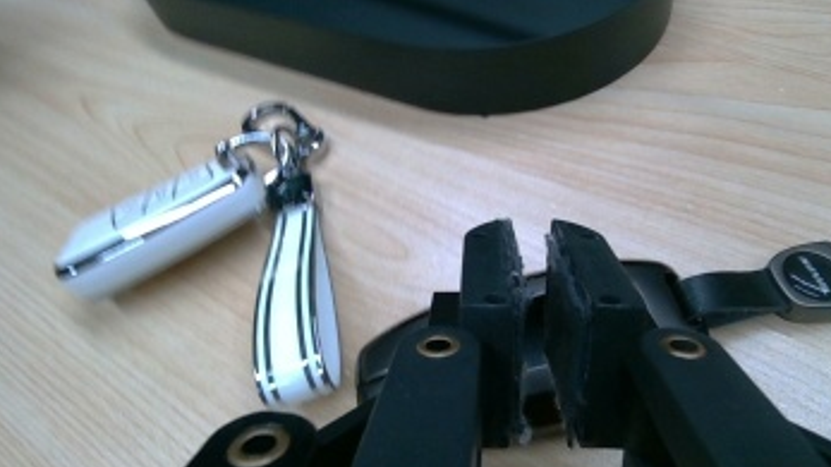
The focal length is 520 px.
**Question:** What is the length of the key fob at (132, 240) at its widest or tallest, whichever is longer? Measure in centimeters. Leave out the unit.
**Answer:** 6.5

